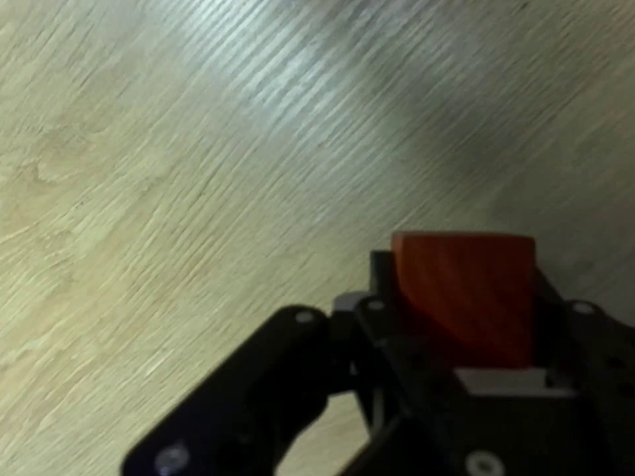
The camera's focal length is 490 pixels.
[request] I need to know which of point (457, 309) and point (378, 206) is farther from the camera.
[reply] It's point (378, 206).
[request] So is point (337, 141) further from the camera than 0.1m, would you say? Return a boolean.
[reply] true
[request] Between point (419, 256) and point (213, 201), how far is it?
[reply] Close to 0.136m.
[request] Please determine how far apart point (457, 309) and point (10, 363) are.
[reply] 0.267m
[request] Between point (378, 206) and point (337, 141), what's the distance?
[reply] Best guess: 0.036m.
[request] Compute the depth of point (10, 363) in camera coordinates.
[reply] Somewhere near 0.289m.
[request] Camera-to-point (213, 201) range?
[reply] Maybe 0.247m.
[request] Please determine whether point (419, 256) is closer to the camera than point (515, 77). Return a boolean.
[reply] true
